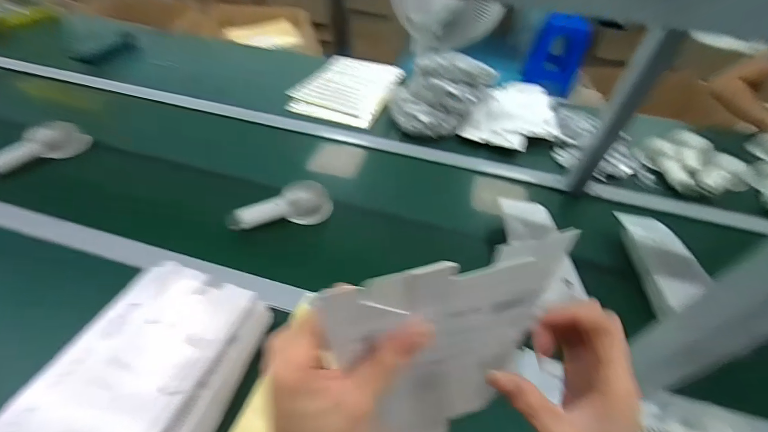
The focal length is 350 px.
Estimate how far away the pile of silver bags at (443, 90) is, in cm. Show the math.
Edge pixels: (464, 53), (411, 136)
Physical size ≈ 24.7 cm
Size in pixels = √((464 − 411)² + (136 − 53)²) = 98 px
Depth = focal length × physical size ÷ size in pixels = 350 × 24.7 ÷ 98 = 88.2 cm
